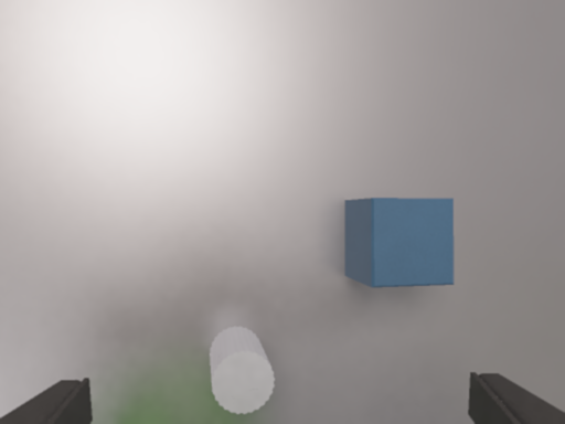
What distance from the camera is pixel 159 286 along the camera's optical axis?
159 mm

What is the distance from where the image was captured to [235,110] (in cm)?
16.4

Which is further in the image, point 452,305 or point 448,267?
point 452,305

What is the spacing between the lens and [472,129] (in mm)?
181

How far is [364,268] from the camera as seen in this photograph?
150 mm

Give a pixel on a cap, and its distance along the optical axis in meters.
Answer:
[240, 371], 0.135 meters

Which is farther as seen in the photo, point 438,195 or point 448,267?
point 438,195

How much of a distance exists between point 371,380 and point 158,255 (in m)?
0.093

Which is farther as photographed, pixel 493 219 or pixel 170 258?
pixel 493 219

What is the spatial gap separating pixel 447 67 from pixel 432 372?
0.120 m

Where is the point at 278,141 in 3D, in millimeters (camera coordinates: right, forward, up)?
(-1, 167, 26)

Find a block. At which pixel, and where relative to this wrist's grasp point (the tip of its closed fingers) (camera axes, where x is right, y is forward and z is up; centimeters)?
[400, 241], offset (3.8, 2.3, 4.0)

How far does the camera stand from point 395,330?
0.175 m

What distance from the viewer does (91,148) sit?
15.6 cm

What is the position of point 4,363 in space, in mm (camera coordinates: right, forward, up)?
(-92, 151, -50)

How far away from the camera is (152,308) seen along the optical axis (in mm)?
159

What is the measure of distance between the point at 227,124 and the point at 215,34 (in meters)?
0.032

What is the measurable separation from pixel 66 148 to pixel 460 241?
0.150 meters

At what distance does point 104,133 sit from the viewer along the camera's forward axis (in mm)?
156
